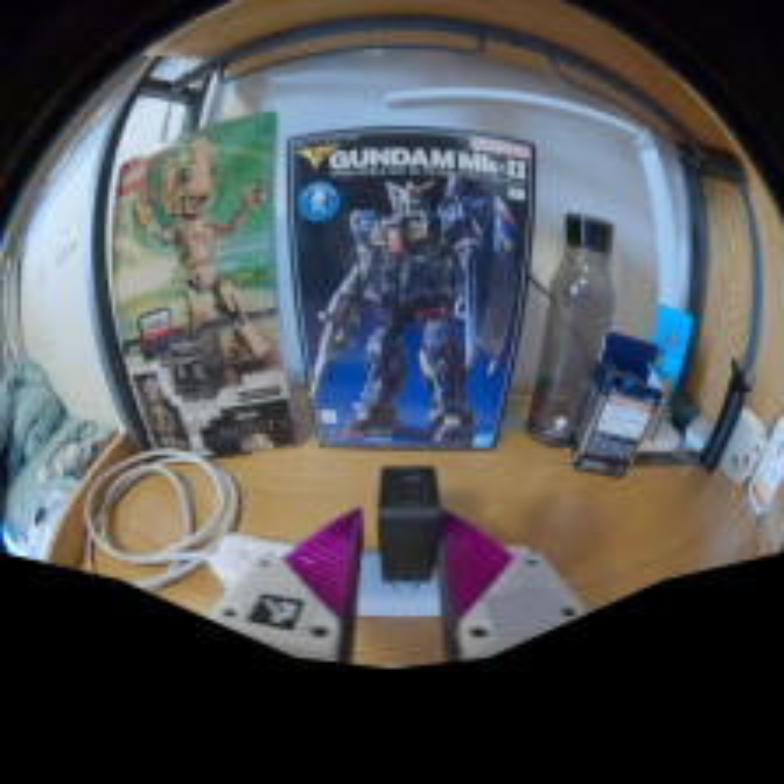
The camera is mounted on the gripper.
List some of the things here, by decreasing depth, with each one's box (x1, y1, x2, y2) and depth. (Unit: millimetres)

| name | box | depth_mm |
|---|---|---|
| clear water bottle | [525, 214, 616, 448] | 237 |
| small dark blue box | [574, 332, 662, 480] | 228 |
| Gundam model box | [112, 112, 294, 455] | 224 |
| Gundam model box | [290, 130, 536, 448] | 212 |
| white power strip | [210, 536, 441, 616] | 172 |
| white cable | [84, 448, 238, 592] | 160 |

